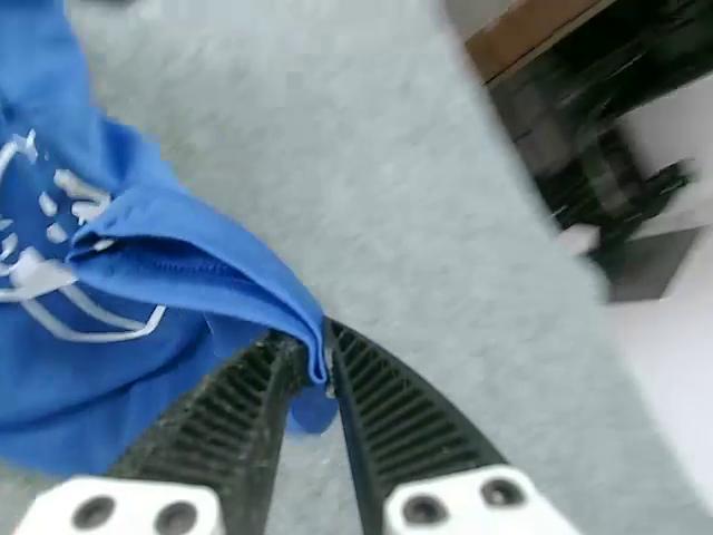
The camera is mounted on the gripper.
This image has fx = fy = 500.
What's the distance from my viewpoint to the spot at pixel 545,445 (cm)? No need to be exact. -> 43 cm
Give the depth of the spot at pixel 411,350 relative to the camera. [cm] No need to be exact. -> 40 cm
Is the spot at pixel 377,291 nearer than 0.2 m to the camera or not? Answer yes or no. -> no
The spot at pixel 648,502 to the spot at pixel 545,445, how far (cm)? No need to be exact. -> 14 cm
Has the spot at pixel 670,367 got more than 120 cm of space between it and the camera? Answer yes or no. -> no
